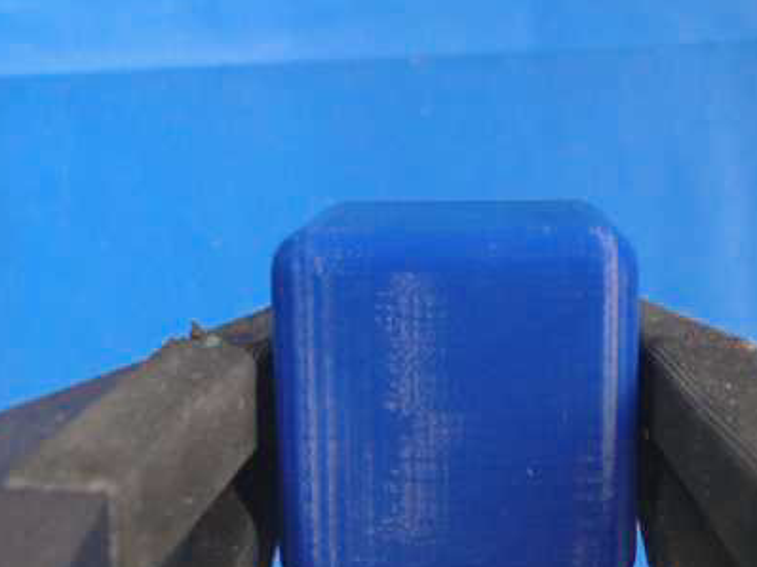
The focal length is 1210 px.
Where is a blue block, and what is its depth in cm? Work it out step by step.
Position in the image: (457, 400)
Edges: (274, 399), (638, 399)
Apparent span = 638 - 274 = 364 px
True span ≈ 3.8 cm
Distance = focal length × true span / apparent span = 1210 × 3.8 / 364 = 12.6 cm
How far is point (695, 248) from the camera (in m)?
0.346
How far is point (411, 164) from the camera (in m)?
0.344
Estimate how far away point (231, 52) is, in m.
0.342
